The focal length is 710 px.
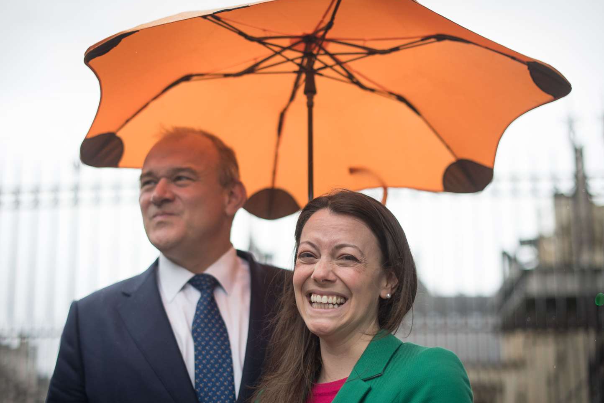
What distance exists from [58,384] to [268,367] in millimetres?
866

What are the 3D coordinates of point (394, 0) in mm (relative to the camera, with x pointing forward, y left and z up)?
(2515, -329, 716)

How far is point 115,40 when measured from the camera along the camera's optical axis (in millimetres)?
2591

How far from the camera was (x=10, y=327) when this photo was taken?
30.4 feet

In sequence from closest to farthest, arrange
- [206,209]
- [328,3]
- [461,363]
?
1. [461,363]
2. [328,3]
3. [206,209]

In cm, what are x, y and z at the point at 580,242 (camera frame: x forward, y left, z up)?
(991, -390, -57)

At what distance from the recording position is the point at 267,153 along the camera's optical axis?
390 cm

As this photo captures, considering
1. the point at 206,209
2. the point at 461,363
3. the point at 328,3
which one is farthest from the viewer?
the point at 206,209

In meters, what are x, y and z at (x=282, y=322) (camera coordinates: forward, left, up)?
(2.81, 0.08, -0.48)

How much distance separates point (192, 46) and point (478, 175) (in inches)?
59.2

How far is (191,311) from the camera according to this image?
10.4ft

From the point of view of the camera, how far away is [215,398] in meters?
2.88

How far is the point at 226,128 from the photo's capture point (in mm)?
3751

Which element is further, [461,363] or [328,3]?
[328,3]

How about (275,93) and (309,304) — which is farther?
(275,93)

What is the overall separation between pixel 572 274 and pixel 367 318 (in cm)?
966

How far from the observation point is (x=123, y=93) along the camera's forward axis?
3.16 meters

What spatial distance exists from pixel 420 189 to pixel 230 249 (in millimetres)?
1056

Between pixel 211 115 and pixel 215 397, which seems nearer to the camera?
pixel 215 397

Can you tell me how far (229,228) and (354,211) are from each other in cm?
111

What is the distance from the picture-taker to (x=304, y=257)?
2500 millimetres

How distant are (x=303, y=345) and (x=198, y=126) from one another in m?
1.48

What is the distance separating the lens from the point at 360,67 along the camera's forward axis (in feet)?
11.0
